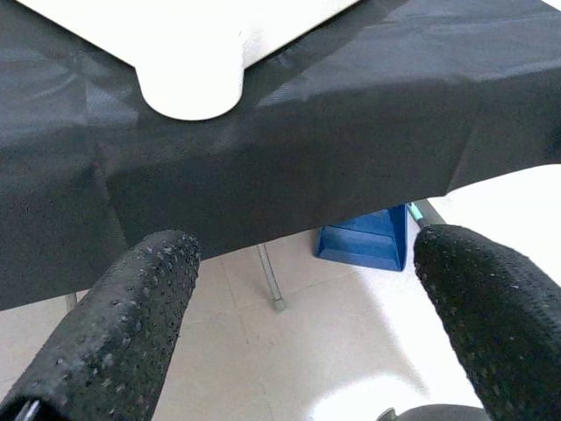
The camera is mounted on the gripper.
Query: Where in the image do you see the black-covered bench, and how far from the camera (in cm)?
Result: (288, 158), 25.5 cm
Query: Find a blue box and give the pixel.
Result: (369, 242)
